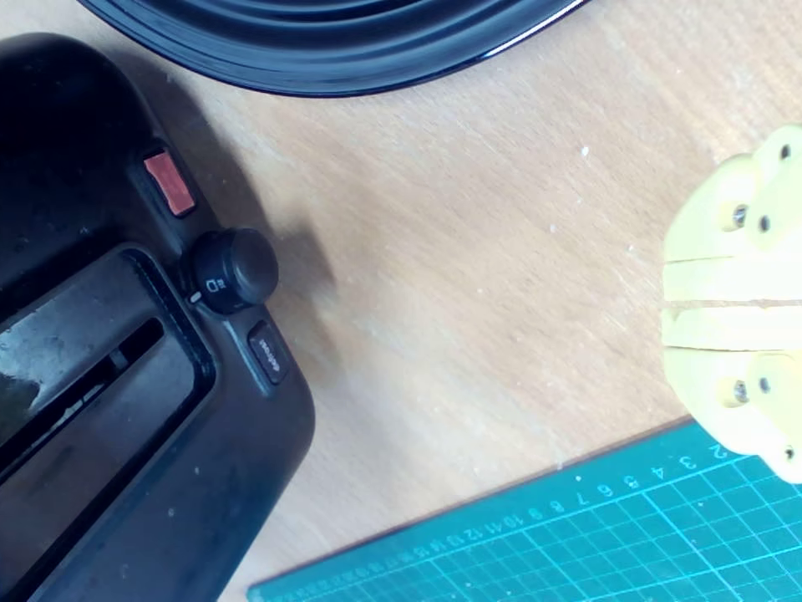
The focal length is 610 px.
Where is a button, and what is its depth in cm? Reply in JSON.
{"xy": [271, 356], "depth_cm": 29.3}
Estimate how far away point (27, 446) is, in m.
0.195
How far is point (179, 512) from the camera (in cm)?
23.5
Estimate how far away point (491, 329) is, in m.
0.297
